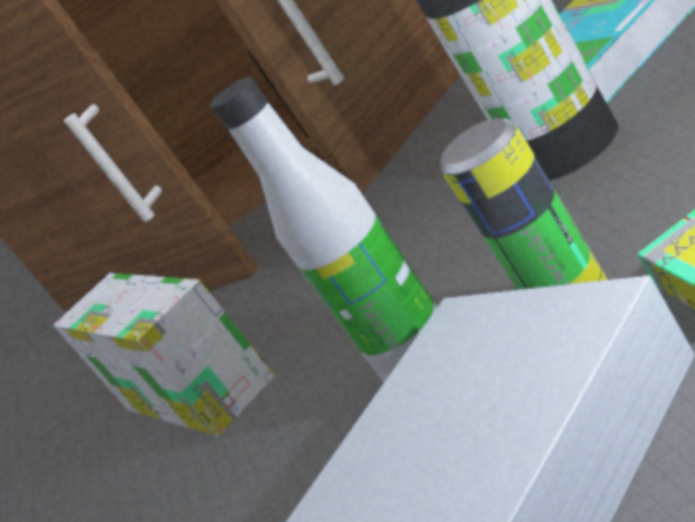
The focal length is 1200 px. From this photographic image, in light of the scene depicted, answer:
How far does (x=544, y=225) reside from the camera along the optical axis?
722mm

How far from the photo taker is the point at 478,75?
905mm

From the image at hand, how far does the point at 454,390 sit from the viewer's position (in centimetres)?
65.6

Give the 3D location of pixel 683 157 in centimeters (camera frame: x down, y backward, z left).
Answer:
(-7.4, -84.7, -24.1)

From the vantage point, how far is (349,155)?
3.710 feet

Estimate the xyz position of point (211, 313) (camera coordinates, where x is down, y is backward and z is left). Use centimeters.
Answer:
(4.0, -90.7, 10.1)

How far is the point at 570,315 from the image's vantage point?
649 millimetres

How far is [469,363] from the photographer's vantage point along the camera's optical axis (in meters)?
0.669

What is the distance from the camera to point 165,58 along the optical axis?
4.534ft

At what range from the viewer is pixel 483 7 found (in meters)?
0.870

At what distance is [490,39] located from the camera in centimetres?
88.2
